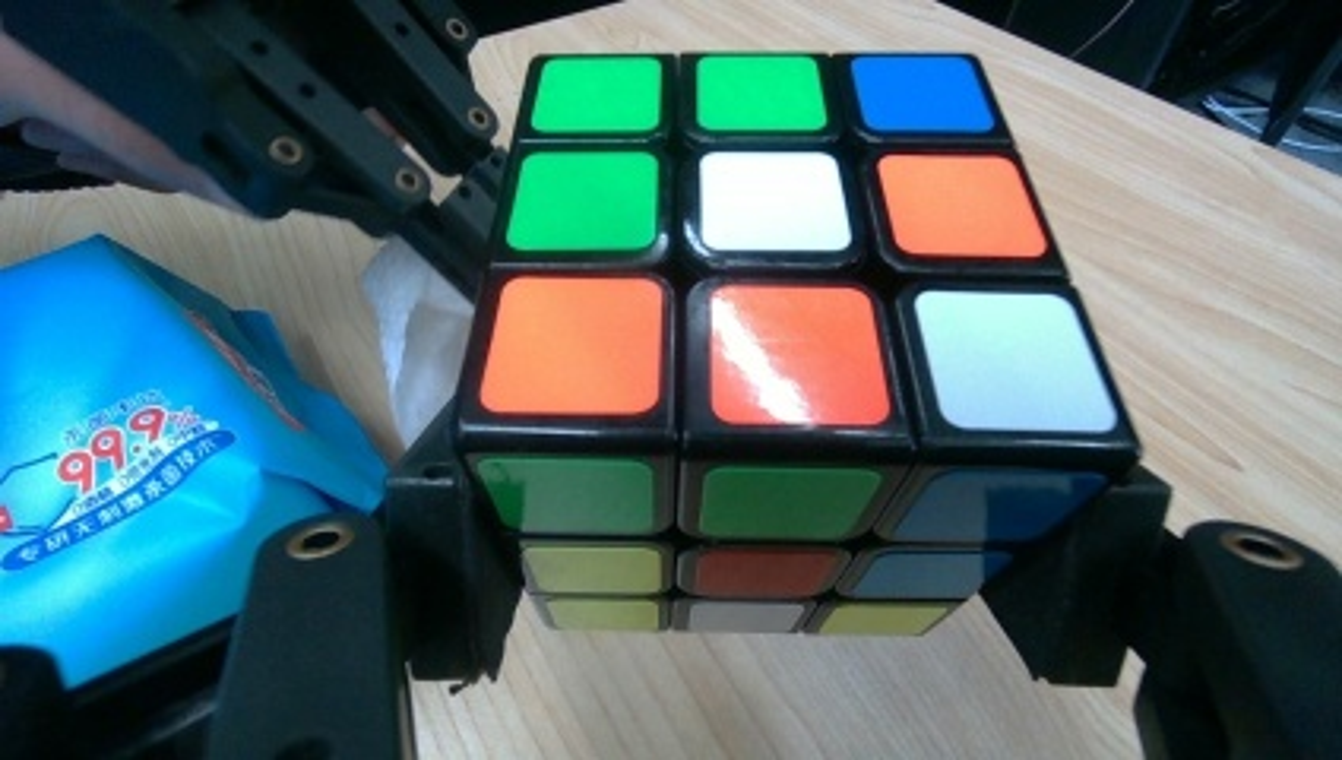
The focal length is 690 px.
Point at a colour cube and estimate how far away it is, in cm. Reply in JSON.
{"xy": [789, 406], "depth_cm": 5.0}
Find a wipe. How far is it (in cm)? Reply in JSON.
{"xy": [175, 448], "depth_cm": 13.2}
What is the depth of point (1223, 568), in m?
0.06
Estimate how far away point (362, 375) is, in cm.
23.4
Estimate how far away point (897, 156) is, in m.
0.07
